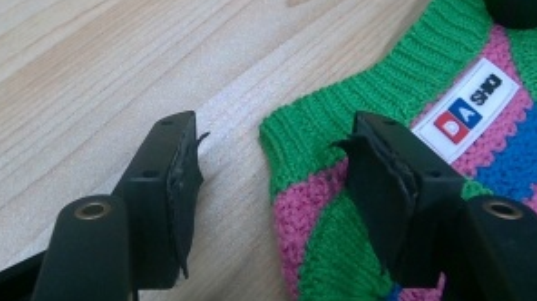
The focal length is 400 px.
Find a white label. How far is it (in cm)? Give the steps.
Pixel: (463, 113)
Endpoints: (449, 91), (484, 127)
Span in pixels = √((484 − 449)² + (127 − 91)²) = 50 px
True span ≈ 1.5 cm
Distance from the camera = focal length × true span / span in pixels = 400 × 1.5 / 50 = 12.0 cm
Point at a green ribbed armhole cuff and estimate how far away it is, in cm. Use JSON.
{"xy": [394, 87], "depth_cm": 11.2}
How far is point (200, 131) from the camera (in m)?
0.118
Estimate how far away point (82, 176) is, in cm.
10.9
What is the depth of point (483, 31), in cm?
13.0
